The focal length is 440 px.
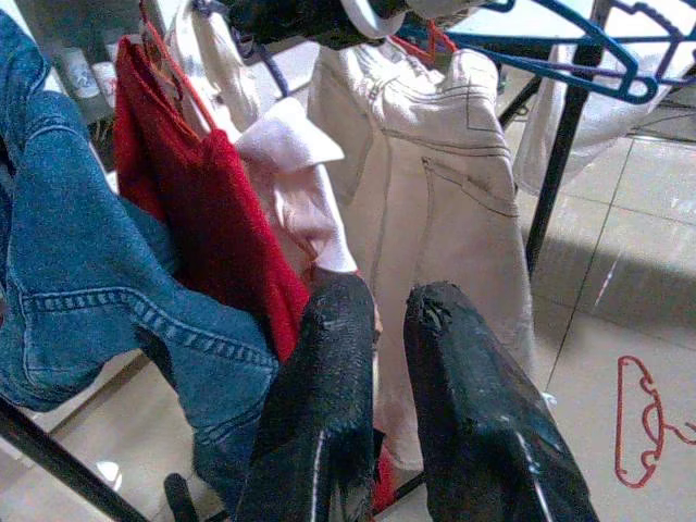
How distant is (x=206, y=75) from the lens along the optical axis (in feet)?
1.024

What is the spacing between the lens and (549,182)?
621 millimetres

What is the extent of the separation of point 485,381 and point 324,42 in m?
0.234

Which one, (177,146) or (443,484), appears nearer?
(443,484)

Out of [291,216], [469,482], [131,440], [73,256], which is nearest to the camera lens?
[469,482]

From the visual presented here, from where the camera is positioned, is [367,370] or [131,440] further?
[131,440]

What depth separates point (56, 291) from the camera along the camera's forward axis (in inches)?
9.22

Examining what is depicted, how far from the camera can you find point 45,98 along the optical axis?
231mm

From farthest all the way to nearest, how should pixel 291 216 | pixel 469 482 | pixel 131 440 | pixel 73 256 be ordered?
pixel 131 440 > pixel 291 216 > pixel 73 256 > pixel 469 482

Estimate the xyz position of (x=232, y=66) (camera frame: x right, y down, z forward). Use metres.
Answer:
(-0.085, -0.138, 0.311)

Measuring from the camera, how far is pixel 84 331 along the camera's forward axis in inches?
9.58

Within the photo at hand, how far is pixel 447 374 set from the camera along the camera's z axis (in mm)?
66

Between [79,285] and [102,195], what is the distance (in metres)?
0.051

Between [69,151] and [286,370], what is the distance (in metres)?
0.219

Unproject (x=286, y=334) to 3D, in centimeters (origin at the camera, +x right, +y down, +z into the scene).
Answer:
(-4.0, 4.4, 26.8)

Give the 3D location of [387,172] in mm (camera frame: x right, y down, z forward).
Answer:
(30, -77, 380)

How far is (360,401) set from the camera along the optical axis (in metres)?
0.063

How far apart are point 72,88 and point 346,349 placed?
0.961m

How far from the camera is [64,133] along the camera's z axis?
0.744ft

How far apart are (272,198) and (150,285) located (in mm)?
117

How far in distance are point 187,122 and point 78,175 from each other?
83mm

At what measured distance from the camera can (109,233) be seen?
0.232 meters
